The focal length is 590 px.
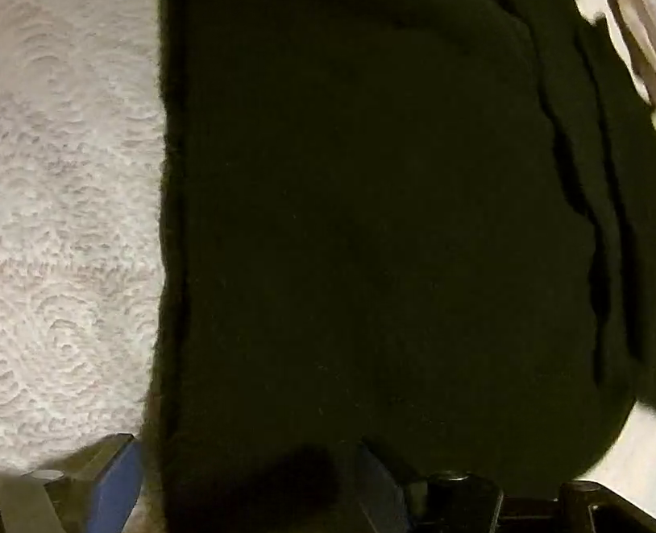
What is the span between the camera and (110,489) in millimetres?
94

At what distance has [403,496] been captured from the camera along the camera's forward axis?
0.094 meters

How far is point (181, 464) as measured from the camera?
14.1 centimetres

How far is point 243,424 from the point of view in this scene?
15.3 cm

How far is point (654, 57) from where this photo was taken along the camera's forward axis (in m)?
0.667

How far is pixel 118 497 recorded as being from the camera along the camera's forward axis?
100 mm

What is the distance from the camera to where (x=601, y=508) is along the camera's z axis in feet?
0.265

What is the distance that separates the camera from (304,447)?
161 mm

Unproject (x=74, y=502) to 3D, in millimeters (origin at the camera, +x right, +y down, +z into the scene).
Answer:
(-39, 37, 82)

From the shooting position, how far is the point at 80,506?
8.1 cm
